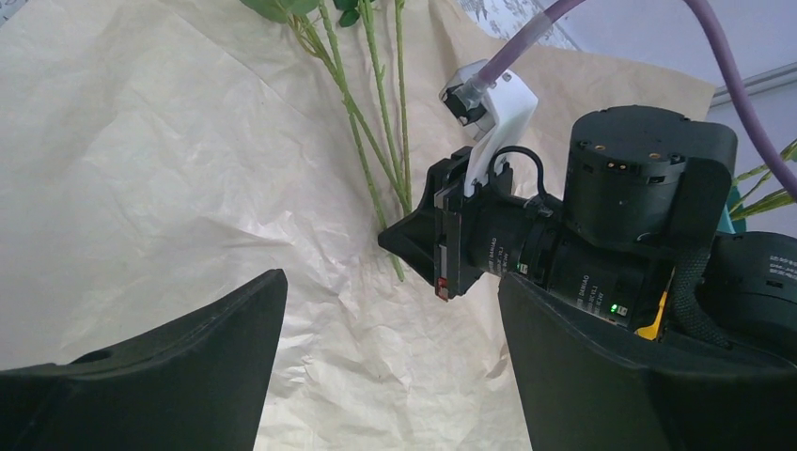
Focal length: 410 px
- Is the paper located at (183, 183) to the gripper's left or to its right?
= left
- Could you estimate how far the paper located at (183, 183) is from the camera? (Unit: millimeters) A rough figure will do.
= 265
